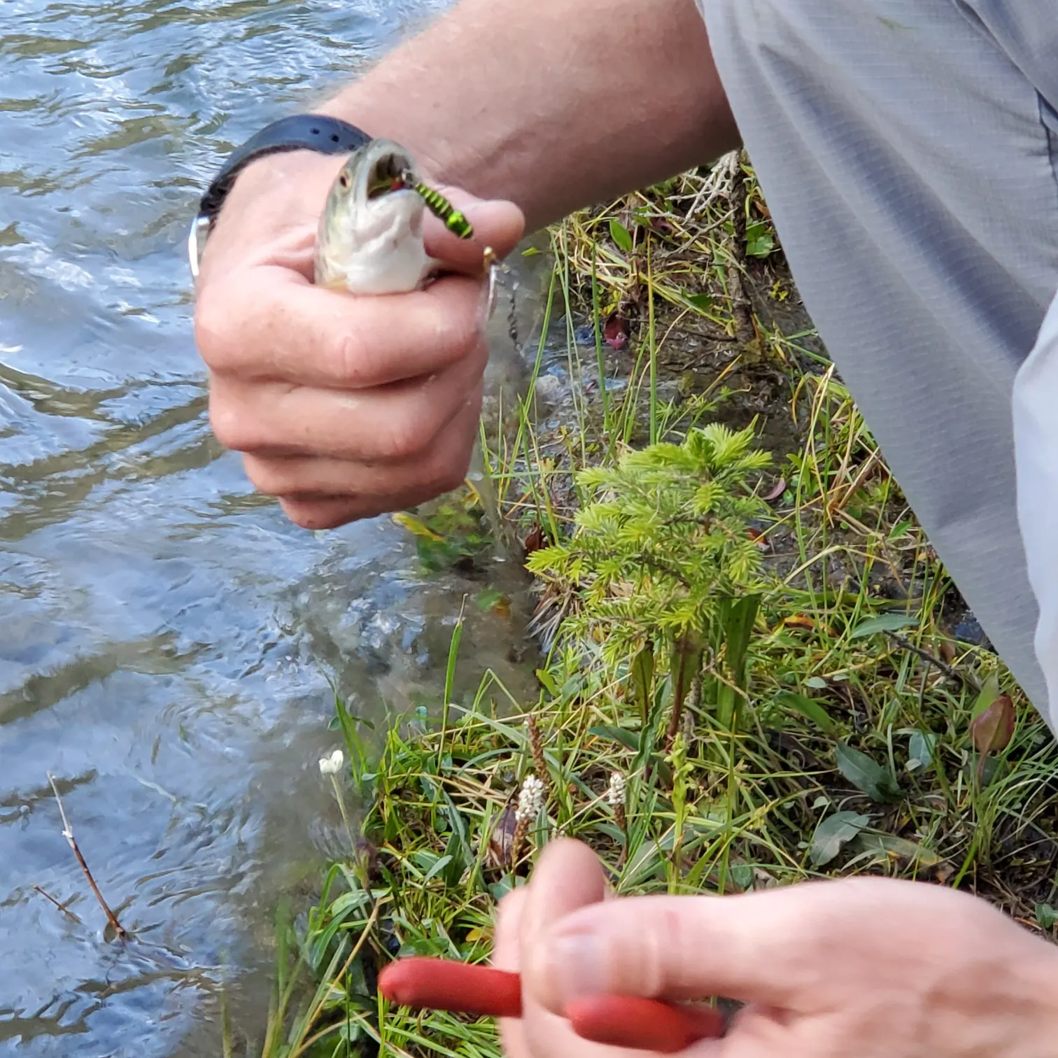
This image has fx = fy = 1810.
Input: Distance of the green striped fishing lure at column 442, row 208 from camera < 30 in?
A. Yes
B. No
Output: A
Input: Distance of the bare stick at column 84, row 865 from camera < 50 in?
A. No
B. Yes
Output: B
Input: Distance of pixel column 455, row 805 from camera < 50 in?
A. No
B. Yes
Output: B
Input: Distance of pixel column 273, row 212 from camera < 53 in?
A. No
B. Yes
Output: B
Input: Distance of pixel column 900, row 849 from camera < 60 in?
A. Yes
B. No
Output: A
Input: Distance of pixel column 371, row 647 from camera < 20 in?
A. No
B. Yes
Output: A
